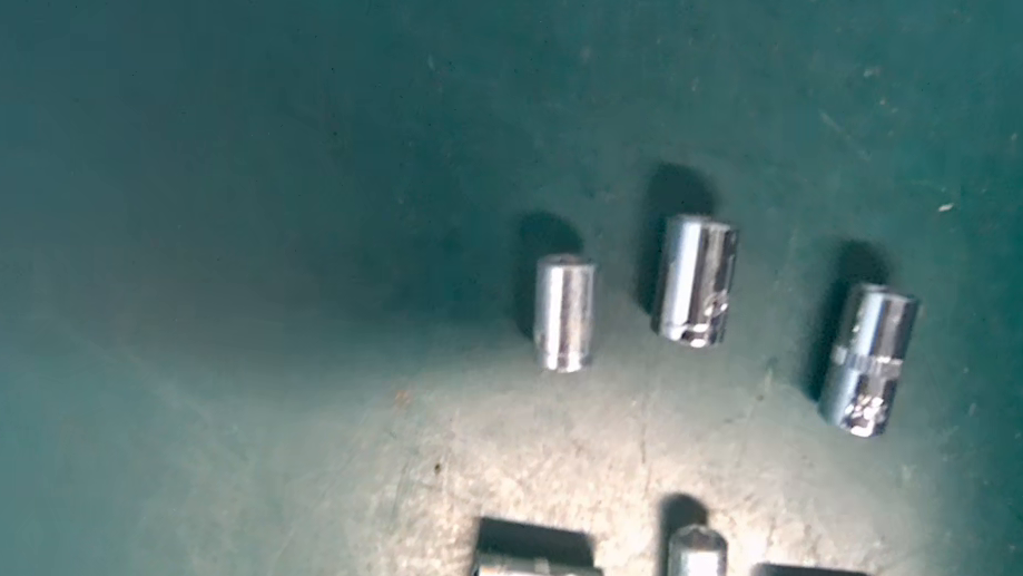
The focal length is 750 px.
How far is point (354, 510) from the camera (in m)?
0.146
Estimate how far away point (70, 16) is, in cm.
12.6
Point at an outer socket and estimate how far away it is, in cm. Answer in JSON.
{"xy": [700, 242], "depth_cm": 13.0}
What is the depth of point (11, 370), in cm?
13.6
